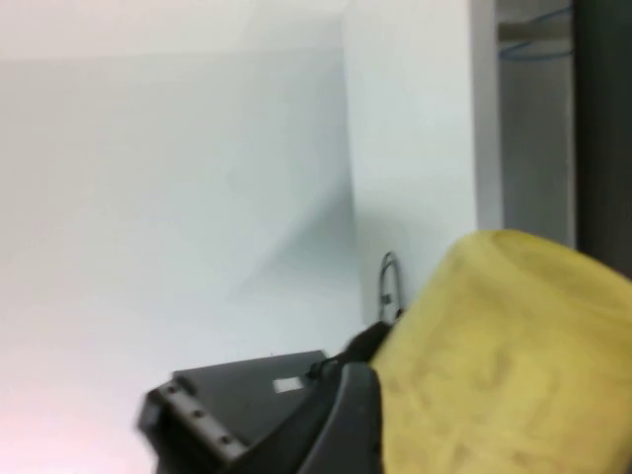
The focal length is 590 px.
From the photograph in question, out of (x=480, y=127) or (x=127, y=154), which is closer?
(x=480, y=127)

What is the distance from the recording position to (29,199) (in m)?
1.290

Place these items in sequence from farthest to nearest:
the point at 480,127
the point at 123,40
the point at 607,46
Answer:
the point at 123,40 → the point at 480,127 → the point at 607,46

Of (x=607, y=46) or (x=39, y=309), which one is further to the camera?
(x=39, y=309)

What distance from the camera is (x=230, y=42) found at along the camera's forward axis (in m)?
1.303

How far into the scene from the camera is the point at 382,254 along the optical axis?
3.572 ft

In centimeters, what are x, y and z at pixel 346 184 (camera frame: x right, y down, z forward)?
(9.1, -14.6, 144.3)

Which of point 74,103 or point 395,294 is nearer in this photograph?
point 395,294

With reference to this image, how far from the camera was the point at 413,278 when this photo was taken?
0.936 meters

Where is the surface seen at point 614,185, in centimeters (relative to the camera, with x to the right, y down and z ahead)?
(28.7, -5.6, 56.4)

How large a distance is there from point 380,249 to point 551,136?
0.621 metres

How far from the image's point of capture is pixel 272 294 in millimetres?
1446

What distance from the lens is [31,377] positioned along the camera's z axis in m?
1.347

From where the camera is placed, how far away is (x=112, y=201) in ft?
4.364

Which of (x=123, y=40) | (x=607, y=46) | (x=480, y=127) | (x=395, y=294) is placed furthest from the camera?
(x=123, y=40)

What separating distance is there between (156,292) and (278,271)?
11.41 inches

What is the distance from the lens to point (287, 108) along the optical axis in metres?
1.385

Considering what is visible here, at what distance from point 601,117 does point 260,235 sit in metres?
0.937

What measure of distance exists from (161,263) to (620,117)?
1.048m

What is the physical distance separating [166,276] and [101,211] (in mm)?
204

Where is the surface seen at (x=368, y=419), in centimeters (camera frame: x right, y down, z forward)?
(0.9, 2.7, 9.1)

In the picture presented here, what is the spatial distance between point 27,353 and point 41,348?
0.032 meters

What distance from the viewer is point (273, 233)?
142.3cm
